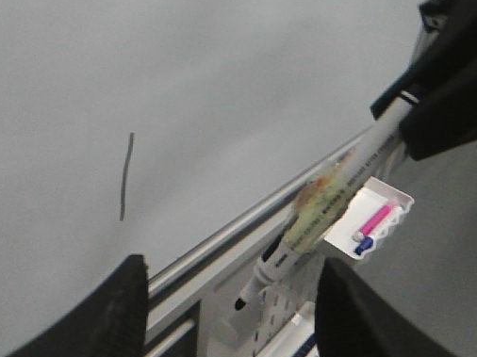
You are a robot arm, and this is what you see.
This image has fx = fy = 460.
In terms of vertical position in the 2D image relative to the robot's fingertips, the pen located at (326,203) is further up.
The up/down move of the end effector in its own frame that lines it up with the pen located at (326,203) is 0.023 m down.
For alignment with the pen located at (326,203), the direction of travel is right.
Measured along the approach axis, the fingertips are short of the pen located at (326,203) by 0.093 m.
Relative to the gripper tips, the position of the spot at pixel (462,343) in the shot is lower.
